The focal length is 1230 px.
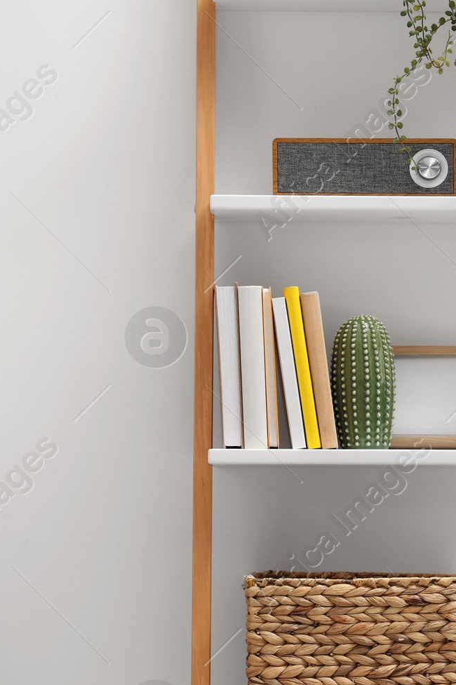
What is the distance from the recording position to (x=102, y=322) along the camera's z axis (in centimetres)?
211

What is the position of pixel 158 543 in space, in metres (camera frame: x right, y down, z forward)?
(-0.12, 0.33, 2.04)

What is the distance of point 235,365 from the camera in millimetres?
1908

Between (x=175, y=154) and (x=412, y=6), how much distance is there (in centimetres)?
46

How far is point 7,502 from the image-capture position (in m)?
2.07

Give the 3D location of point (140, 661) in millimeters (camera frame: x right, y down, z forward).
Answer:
(-149, 529, 2016)

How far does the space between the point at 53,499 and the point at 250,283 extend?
0.49 metres

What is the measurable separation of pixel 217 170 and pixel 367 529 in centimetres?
65

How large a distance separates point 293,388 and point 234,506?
10.7 inches

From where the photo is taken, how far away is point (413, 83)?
2123 millimetres

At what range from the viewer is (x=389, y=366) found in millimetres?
1905

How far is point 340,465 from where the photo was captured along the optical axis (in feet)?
6.57

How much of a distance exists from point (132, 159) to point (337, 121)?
0.35 metres

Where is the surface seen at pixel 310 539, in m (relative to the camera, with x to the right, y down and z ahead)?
(0.14, 0.33, 2.03)

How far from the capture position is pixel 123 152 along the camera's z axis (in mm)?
2146

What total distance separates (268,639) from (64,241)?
76cm

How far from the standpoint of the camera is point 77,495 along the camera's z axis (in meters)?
2.07

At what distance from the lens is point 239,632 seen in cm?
202
